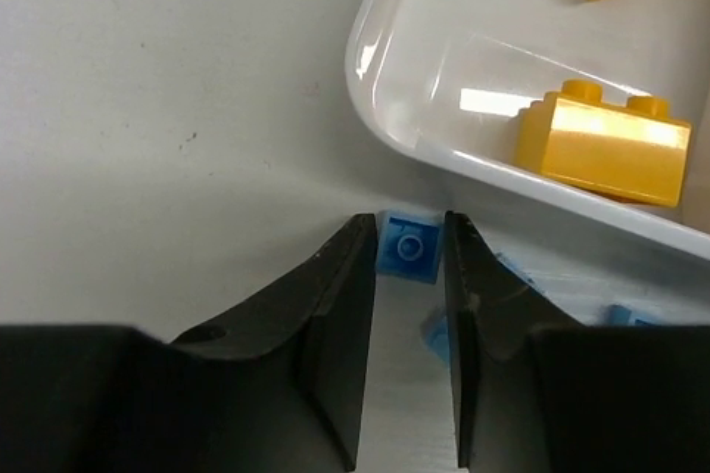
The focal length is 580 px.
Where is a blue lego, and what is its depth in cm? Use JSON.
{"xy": [410, 242], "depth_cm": 15.3}
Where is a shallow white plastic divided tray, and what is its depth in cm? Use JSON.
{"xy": [475, 21], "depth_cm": 15.6}
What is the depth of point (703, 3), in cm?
16.0
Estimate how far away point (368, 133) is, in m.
0.155
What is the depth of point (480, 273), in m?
0.101
